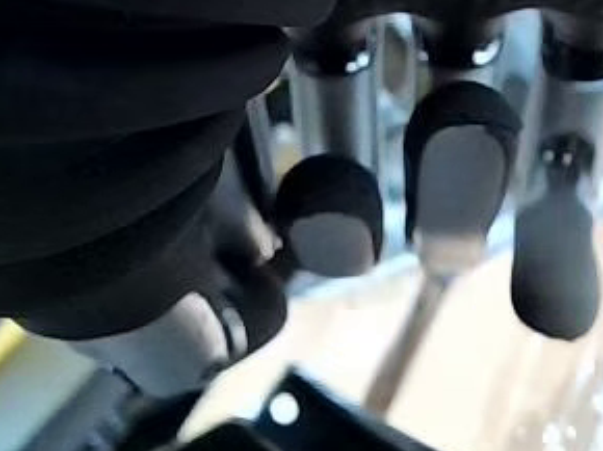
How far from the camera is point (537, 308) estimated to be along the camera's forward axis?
100 mm

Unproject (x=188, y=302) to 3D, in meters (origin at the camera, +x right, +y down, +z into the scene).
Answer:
(-0.016, 0.011, 0.093)

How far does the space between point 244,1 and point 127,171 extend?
0.060 ft

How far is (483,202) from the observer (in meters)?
0.107

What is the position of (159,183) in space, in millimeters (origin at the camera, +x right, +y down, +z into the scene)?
(-13, -4, 63)

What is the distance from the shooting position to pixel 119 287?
0.071 m

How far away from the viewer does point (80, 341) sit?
0.249ft

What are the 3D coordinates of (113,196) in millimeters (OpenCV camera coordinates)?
(-17, -3, 61)

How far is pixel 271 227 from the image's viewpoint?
0.117m

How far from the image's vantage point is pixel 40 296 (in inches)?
2.60

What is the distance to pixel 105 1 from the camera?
5.0 centimetres

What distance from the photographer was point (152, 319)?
0.084 meters

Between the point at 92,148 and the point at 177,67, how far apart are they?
10 millimetres

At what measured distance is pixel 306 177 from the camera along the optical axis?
0.377 feet
